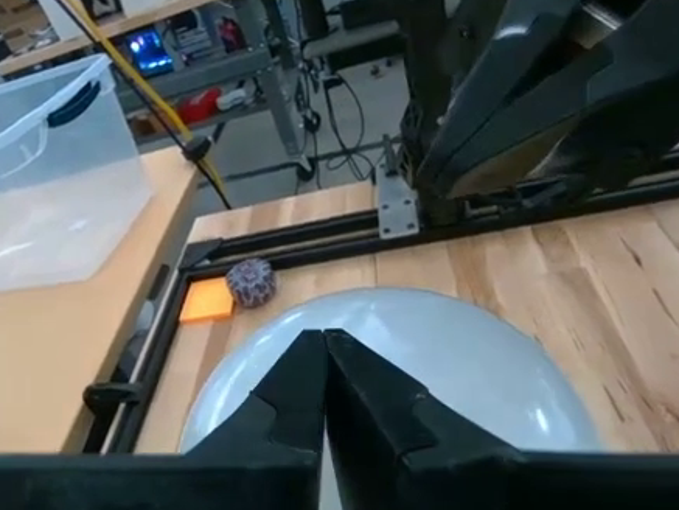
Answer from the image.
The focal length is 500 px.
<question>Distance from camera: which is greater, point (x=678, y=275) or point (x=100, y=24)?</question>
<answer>point (x=100, y=24)</answer>
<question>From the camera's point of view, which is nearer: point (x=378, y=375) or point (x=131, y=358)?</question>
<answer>point (x=378, y=375)</answer>
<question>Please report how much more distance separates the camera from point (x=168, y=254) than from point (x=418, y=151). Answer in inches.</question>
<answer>9.0</answer>
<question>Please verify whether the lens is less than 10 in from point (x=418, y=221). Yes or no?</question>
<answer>No.</answer>
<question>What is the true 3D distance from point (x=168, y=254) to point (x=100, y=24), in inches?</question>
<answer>69.2</answer>
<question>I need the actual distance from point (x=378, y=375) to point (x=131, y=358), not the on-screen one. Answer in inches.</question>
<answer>24.9</answer>
